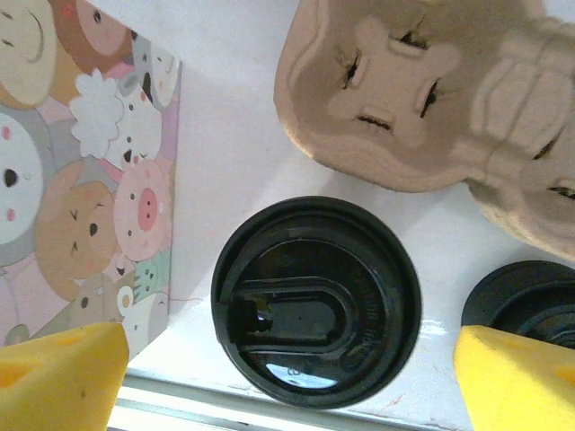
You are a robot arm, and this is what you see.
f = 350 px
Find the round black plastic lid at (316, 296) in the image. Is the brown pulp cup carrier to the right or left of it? Right
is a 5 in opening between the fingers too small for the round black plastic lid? No
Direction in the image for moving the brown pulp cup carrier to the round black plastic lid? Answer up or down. Down
